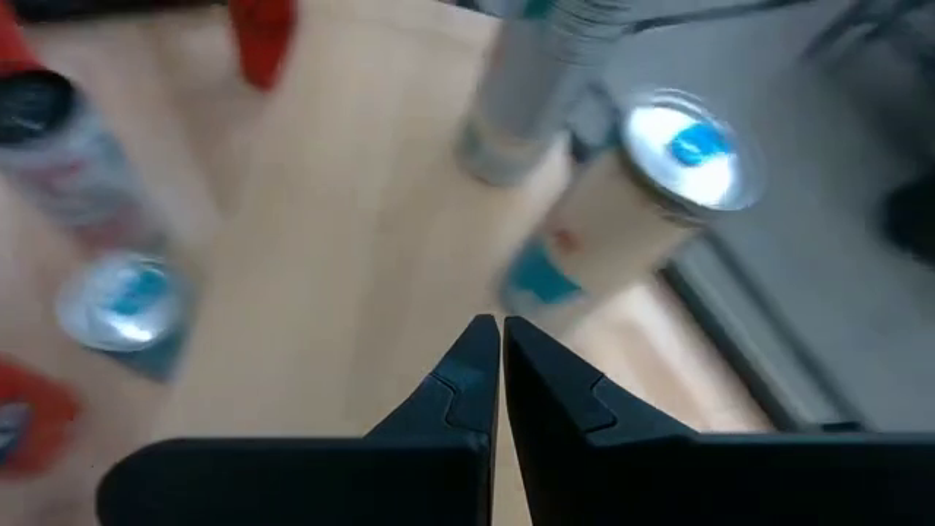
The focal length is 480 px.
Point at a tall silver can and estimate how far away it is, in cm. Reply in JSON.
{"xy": [663, 181], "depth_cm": 15.2}
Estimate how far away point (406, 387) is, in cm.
23.7
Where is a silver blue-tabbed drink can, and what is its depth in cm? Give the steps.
Position in the image: (124, 301)
Opposite edges: (105, 354), (153, 257)
Span in the image = √((153 - 105)² + (354 - 257)²) = 108 px
Physical span ≈ 5.1 cm
Distance from the camera = focal length × physical span / span in the image = 480 × 5.1 / 108 = 22.7 cm
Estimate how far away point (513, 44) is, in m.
0.216
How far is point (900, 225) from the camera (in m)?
1.840
